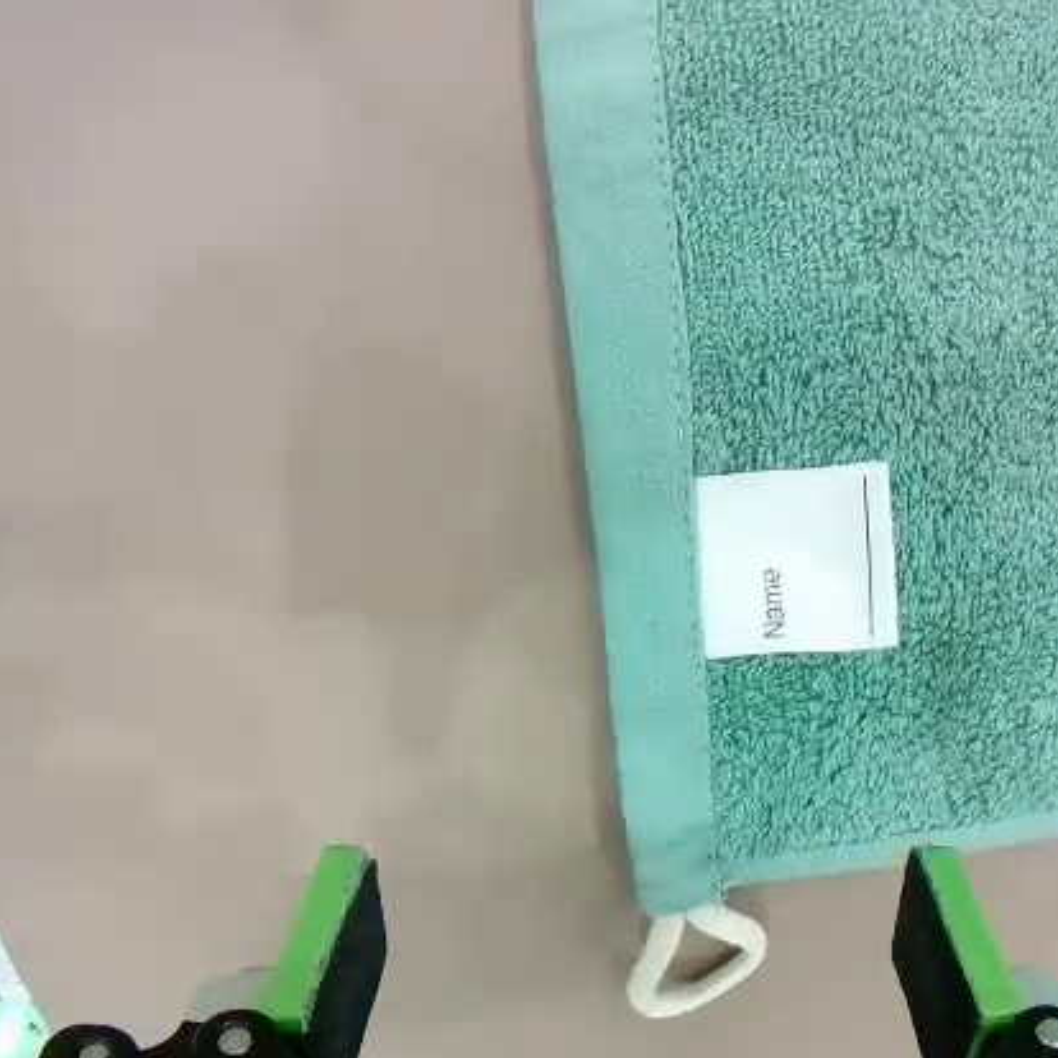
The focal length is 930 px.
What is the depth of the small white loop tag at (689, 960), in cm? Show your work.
True size ~ 2.8 cm
Endpoints: (630, 975), (764, 943)
Size in the image = sqrt((764 - 630)**2 + (975 - 943)**2) = 138 px
Depth = focal length * true size / size in the image = 930 * 2.8 / 138 = 18.9 cm
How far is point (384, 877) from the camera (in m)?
0.17
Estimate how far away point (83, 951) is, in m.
0.18
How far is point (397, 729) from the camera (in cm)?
16.1
